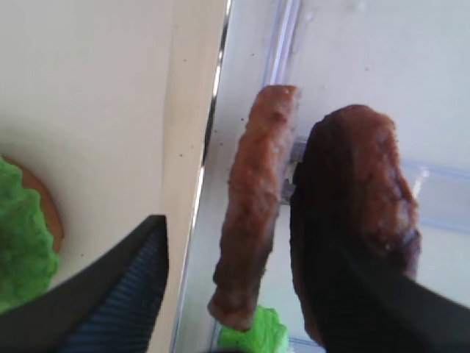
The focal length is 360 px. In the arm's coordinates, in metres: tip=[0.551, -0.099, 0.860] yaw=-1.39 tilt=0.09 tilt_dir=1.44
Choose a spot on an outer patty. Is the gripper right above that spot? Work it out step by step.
Outer patty: pixel (265, 146)
Spot straight below the gripper: (235, 238)
Gap right in the picture ≈ 0.010 m
Gap up in the picture ≈ 0.036 m
Picture right, in the arm's axes = (cos(yaw), sin(yaw)) = (cos(-1.39), sin(-1.39)) = (0.180, -0.984)
Picture up, in the arm's axes = (-sin(yaw), cos(yaw)) = (0.984, 0.180)
Move = gap right × picture right + gap up × picture up = 0.010 × (0.180, -0.984) + 0.036 × (0.984, 0.180) = (0.037, -0.003) m
Target = tip + move = (0.551, -0.099) + (0.037, -0.003) = (0.588, -0.102) m
Distance to move = √(0.037² + (-0.003)²) = 0.037 m
Lined up (within 0.02 m)? 0.037 ≥ 0.02, so no
